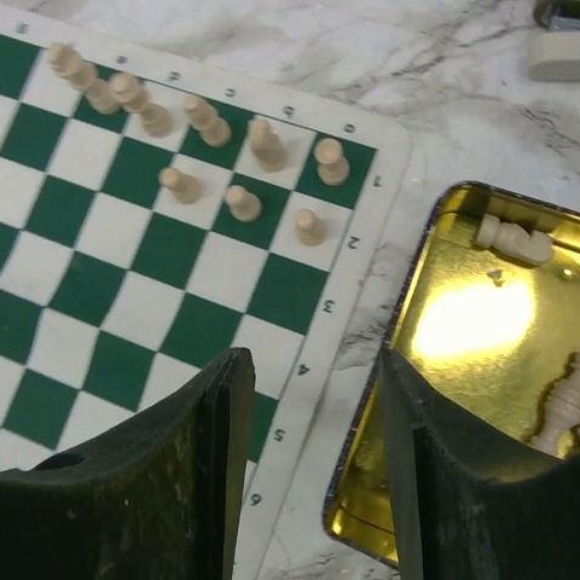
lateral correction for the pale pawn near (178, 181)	Left
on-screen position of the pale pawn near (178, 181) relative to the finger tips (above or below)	Above
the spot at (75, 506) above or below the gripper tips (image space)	Below
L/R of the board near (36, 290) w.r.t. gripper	Left
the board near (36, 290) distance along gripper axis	12 cm
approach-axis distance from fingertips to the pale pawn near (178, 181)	14 cm
